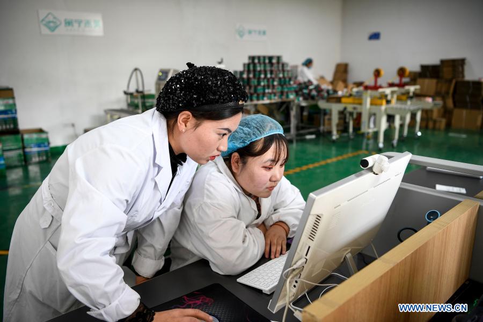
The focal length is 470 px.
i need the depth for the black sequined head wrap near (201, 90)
Approximately 1.35 metres

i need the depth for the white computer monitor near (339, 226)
Approximately 1.15 metres

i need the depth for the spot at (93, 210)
Approximately 1.22 metres

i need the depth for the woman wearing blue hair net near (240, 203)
Approximately 1.67 metres

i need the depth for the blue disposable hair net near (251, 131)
Approximately 1.62 metres

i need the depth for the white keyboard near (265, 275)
Approximately 1.49 metres

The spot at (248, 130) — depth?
Approximately 1.63 metres

